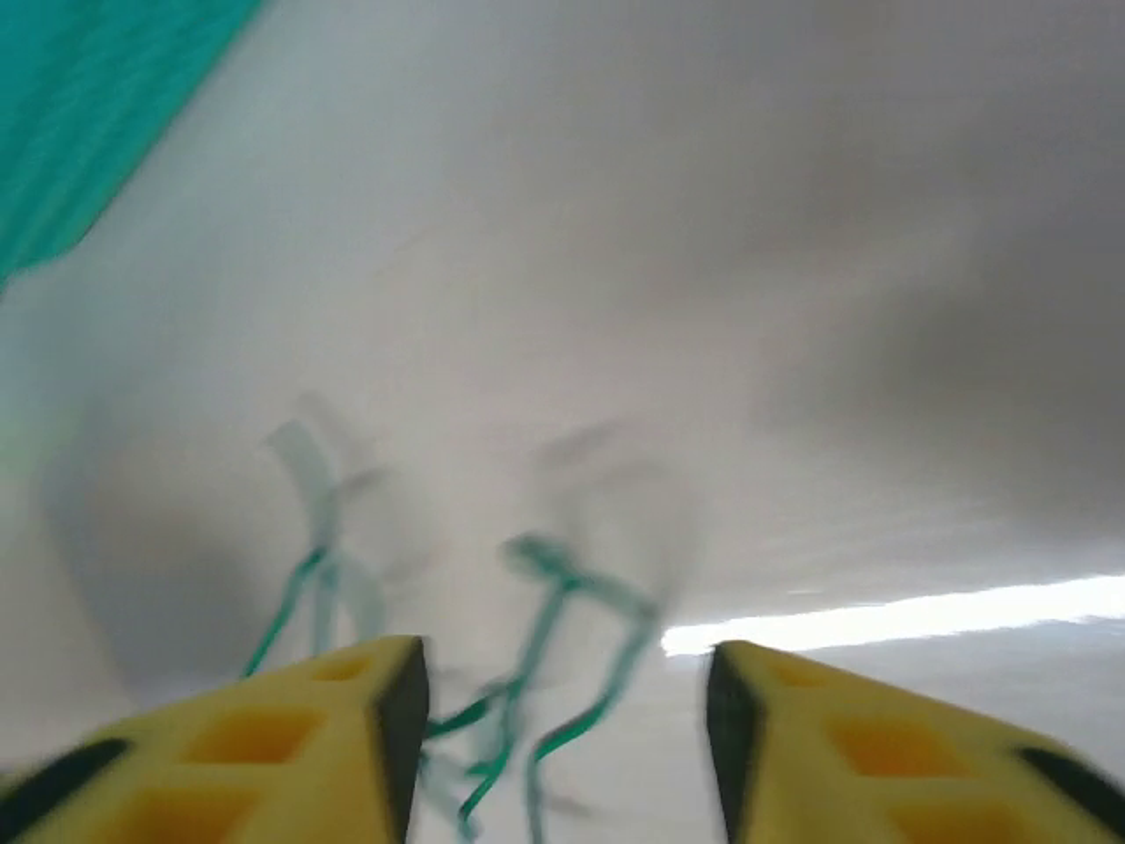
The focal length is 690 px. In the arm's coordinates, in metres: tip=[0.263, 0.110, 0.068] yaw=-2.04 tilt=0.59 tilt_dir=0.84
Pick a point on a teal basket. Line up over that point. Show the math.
Teal basket: at (99, 74)
Going straight down, the gripper lands at: (721, 514)
Gap right in the image ≈ -0.131 m
Gap up in the image ≈ 0.085 m
Image right, in the arm's axes = (cos(yaw), sin(yaw)) = (cos(-2.04), sin(-2.04)) = (-0.452, -0.892)
Image up, in the arm's axes = (-sin(yaw), cos(yaw)) = (0.892, -0.452)
Move = gap right × image right + gap up × image up = -0.131 × (-0.452, -0.892) + 0.085 × (0.892, -0.452) = (0.135, 0.078) m
Target = tip + move = (0.263, 0.110) + (0.135, 0.078) = (0.398, 0.188) m
Distance to move = √(0.135² + 0.078²) = 0.156 m
Lined up already (within 0.02 m)? 0.156 ≥ 0.02, so no
